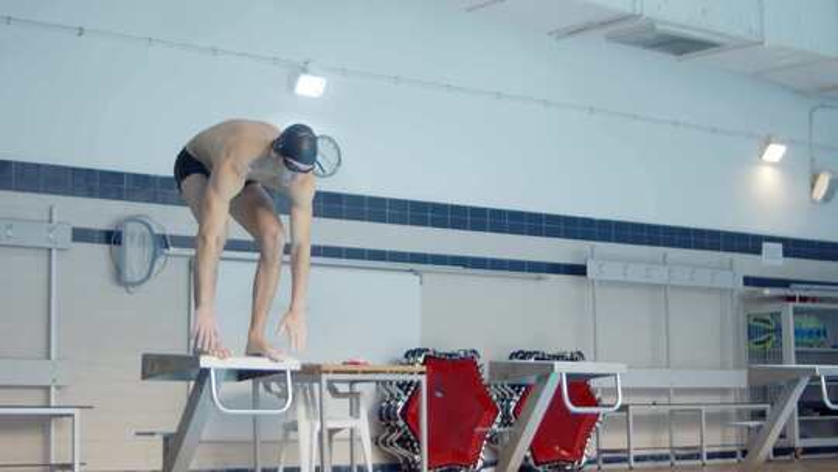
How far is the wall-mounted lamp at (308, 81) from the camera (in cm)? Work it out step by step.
Endpoints: (310, 61), (310, 97)
Physical size ≈ 24.8 cm
Apparent size = 97 - 61 = 36 px
Focal length ≈ 1300 px
Distance from the camera = focal length × physical size / apparent size = 1300 × 24.8 / 36 = 895.6 cm
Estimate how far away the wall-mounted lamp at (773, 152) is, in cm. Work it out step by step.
Endpoints: (778, 139), (767, 163)
Physical size ≈ 23.4 cm
Apparent size = √((778 - 767)² + (163 - 139)²) = 26 px
Distance from the camera = focal length × physical size / apparent size = 1300 × 23.4 / 26 = 1170.0 cm
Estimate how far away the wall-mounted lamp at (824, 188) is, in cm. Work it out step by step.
Endpoints: (824, 170), (824, 202)
Physical size ≈ 29.3 cm
Apparent size = 202 - 170 = 32 px
Distance from the camera = focal length × physical size / apparent size = 1300 × 29.3 / 32 = 1190.3 cm
